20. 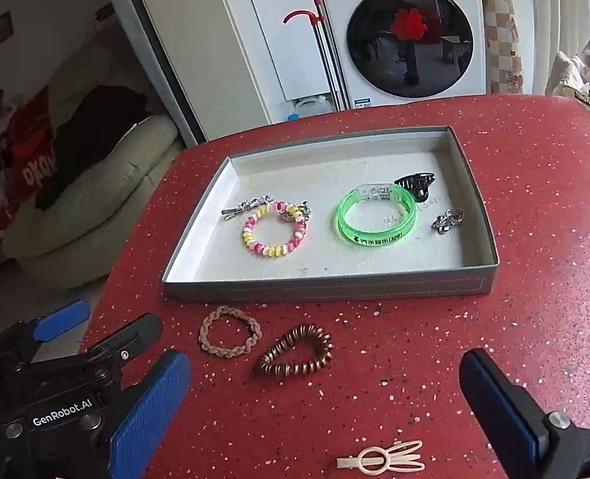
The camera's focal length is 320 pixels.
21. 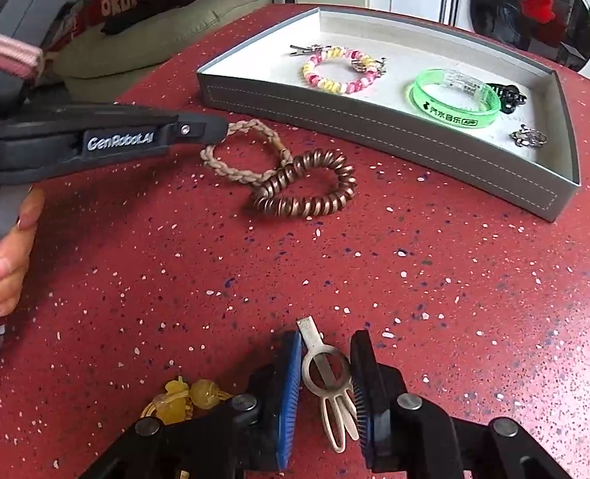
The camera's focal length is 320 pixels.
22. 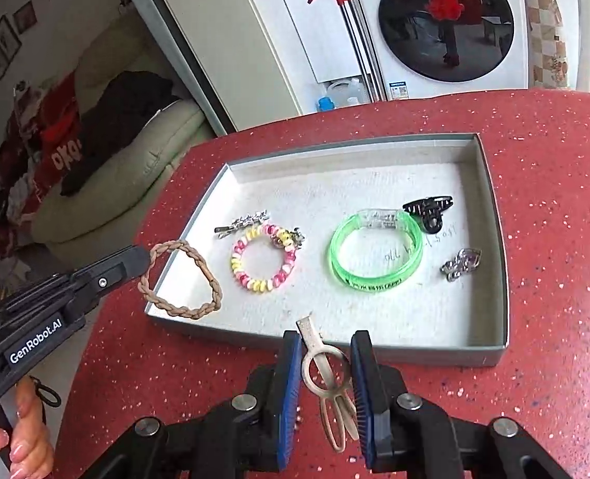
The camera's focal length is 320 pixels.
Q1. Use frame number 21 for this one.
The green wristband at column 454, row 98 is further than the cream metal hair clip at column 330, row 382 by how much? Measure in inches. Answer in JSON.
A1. {"result_in": 4.7}

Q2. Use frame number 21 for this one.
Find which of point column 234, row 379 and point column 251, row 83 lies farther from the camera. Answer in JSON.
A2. {"result": "point column 251, row 83"}

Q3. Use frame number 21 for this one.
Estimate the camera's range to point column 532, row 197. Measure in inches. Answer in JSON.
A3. {"result_in": 6.0}

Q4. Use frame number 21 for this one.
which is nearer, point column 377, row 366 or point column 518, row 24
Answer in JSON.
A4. {"result": "point column 377, row 366"}

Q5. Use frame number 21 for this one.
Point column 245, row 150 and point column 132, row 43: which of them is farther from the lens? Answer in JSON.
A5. {"result": "point column 132, row 43"}

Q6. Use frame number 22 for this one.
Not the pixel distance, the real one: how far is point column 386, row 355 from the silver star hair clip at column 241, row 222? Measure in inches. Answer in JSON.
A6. {"result_in": 8.4}

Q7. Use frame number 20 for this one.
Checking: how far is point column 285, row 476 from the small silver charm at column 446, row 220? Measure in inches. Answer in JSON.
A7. {"result_in": 9.7}

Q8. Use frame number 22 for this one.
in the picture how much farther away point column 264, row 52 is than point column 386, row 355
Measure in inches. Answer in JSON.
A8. {"result_in": 26.9}

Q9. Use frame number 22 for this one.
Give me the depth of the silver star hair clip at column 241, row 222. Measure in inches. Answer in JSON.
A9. {"result_in": 13.3}

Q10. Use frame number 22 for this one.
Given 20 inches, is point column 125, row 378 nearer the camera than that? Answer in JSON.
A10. {"result": true}

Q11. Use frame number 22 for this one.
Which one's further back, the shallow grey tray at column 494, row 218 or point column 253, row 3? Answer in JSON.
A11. {"result": "point column 253, row 3"}

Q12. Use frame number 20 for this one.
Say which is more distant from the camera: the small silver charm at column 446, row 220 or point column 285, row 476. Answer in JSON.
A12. {"result": "small silver charm at column 446, row 220"}

